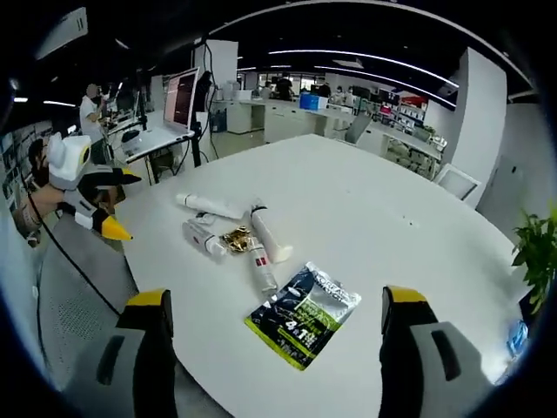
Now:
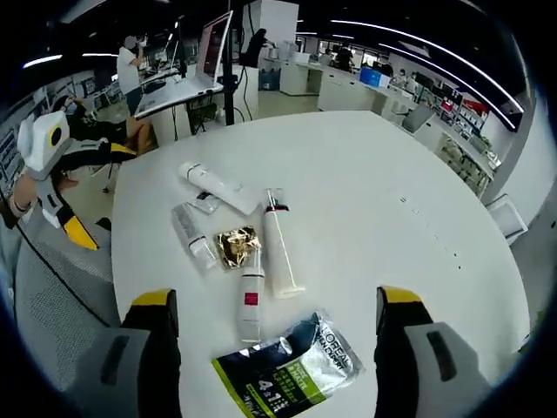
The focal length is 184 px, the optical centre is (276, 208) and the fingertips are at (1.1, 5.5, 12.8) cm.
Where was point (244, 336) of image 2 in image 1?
[263, 286]
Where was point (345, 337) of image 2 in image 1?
[333, 278]
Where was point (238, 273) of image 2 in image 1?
[244, 254]
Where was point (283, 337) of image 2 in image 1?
[290, 287]
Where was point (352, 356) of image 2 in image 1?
[344, 289]
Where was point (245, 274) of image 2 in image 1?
[252, 248]
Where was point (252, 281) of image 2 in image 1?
[258, 251]
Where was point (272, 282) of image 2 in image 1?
[269, 254]
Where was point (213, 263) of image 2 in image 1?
[224, 252]
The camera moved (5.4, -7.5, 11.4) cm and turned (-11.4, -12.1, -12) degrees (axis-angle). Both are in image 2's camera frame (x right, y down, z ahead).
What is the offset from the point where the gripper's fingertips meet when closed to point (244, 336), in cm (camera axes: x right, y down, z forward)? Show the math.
Same point in image 1: (263, 286)
Lens distortion: too large to triangulate
Estimated depth ≈ 16.0 cm
Right of the camera ≈ -3.5 cm
Down from the camera ≈ 13.7 cm
From the fingertips = (right, down, depth) − fingertips = (-3.5, 13.7, 16.0) − (1.1, 5.5, 12.8) = (-4.6, 8.2, 3.2) cm
Between the fingers? no
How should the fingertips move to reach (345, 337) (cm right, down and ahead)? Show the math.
Same point in image 1: (333, 278)
Lens distortion: too large to triangulate
Estimated depth ≈ 18.1 cm
Right of the camera ≈ 8.8 cm
Down from the camera ≈ 16.5 cm
From the fingertips = (right, down, depth) − fingertips = (8.8, 16.5, 18.1) − (1.1, 5.5, 12.8) = (7.7, 11.0, 5.3) cm
Between the fingers? no
